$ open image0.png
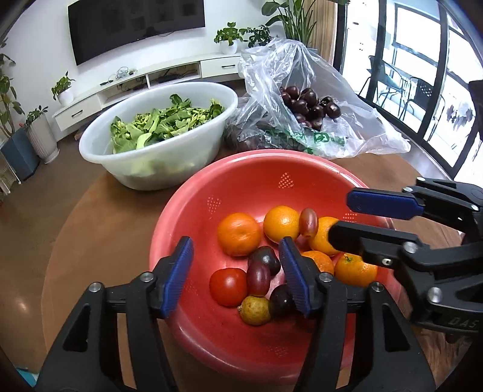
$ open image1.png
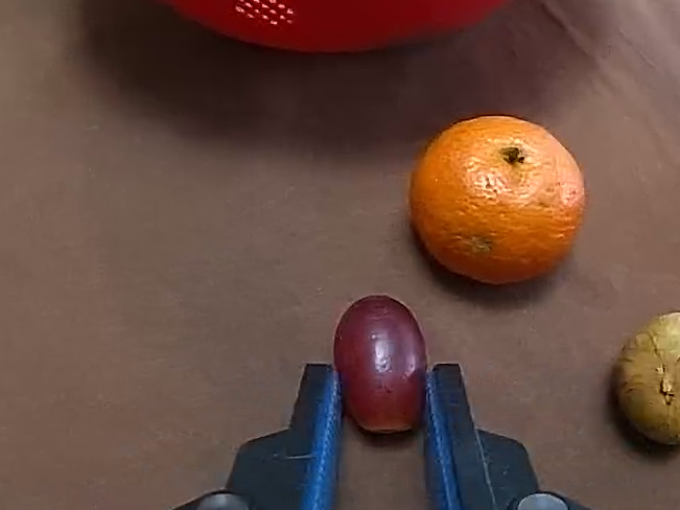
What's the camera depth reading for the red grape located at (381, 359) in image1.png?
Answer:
121mm
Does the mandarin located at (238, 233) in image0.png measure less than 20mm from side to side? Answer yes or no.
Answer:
no
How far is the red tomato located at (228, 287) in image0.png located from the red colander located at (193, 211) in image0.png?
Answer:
68mm
